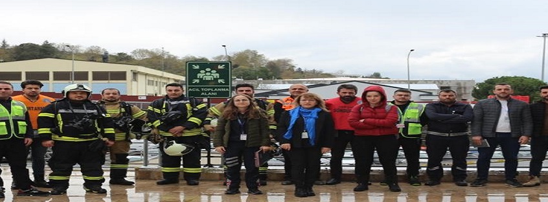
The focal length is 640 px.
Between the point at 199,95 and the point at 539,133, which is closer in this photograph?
the point at 539,133

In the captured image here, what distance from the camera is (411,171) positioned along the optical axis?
387 inches

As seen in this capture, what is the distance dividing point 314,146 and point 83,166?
3220mm

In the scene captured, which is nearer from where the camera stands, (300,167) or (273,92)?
(300,167)

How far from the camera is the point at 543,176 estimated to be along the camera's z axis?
33.6 ft

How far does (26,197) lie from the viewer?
8313 mm

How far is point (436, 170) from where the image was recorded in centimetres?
976

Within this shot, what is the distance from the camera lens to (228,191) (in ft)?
28.5

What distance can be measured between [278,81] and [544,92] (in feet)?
206

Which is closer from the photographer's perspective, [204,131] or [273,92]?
[204,131]

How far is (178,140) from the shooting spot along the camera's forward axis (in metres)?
9.52

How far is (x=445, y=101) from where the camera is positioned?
31.7 ft

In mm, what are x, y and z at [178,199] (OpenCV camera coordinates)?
(-1249, 1285, 8245)

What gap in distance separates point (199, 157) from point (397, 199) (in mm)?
3043

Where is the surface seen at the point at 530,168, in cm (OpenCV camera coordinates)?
(382, 101, 989)

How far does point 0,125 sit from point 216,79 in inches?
166

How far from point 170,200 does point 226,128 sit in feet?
4.50

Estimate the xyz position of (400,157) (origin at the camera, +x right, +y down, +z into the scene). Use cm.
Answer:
(206, 92, 1061)

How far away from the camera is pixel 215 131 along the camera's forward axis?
912cm

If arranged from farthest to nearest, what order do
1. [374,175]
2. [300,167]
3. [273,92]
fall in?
[273,92] → [374,175] → [300,167]

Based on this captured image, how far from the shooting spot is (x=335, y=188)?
30.9 feet

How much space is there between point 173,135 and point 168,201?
5.24 feet

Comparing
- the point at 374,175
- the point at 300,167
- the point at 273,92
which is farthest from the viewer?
the point at 273,92
